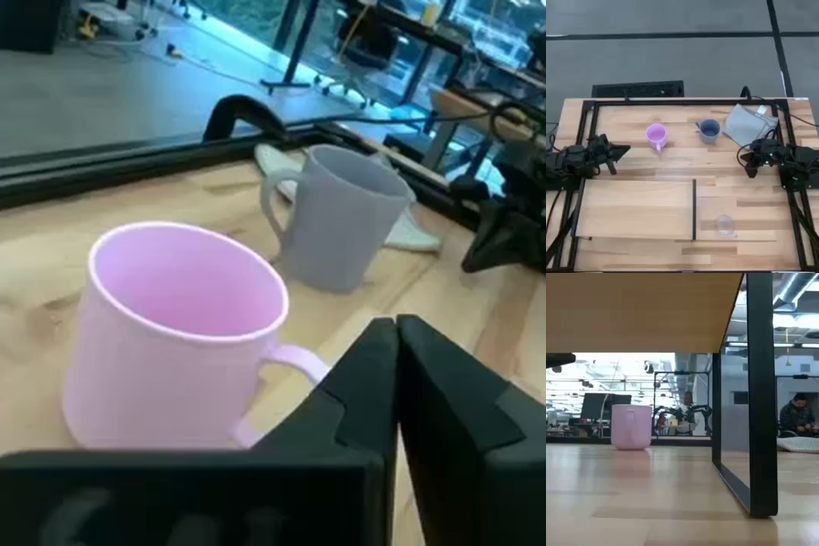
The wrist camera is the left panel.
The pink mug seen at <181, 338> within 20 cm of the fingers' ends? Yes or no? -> Yes.
